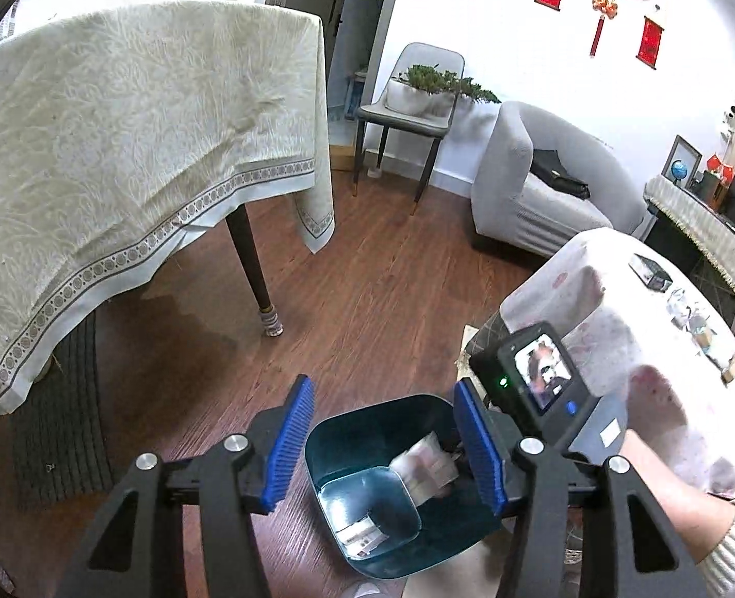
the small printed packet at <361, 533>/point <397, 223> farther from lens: Point <397, 223>
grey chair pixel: <411, 115>
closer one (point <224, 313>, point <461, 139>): Point <224, 313>
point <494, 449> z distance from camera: 7.5 centimetres
